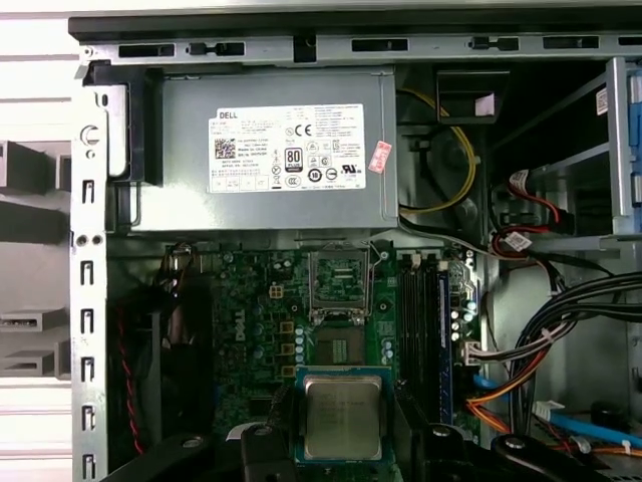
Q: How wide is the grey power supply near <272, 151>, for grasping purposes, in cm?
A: Looks like 7.9 centimeters.
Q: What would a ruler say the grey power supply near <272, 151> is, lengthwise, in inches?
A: About 4.5 inches.
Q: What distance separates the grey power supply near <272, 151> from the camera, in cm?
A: 19.7 centimeters from the camera.
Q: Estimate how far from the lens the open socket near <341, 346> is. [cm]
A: Estimated at 33.4 centimeters.
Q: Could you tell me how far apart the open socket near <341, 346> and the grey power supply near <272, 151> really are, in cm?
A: Just about 19.4 centimeters.
